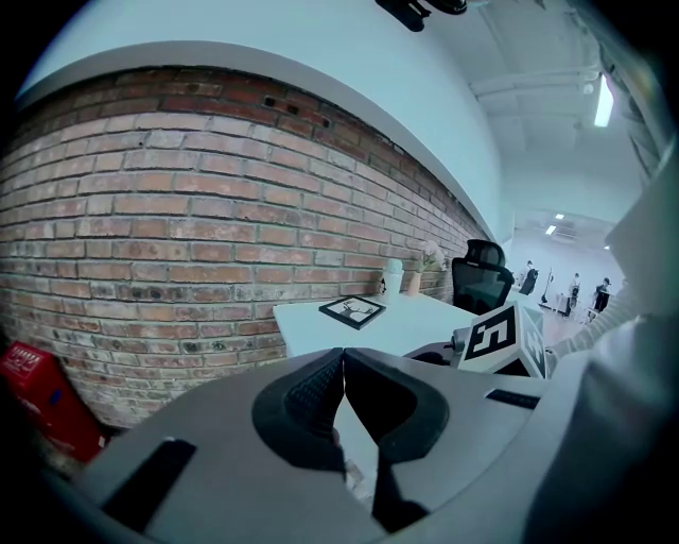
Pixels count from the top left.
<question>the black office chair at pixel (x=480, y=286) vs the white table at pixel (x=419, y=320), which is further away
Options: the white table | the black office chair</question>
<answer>the black office chair</answer>
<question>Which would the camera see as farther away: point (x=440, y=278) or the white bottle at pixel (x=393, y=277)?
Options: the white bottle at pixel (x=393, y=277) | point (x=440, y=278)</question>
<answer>point (x=440, y=278)</answer>
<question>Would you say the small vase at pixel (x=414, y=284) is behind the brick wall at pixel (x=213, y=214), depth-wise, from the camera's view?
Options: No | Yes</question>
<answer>Yes</answer>
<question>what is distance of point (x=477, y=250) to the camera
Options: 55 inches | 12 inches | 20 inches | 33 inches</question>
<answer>33 inches</answer>
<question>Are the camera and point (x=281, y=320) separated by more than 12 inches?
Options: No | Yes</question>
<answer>Yes</answer>
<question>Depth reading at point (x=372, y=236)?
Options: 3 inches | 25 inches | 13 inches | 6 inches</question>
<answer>25 inches</answer>
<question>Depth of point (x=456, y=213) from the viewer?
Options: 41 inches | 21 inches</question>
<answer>41 inches</answer>
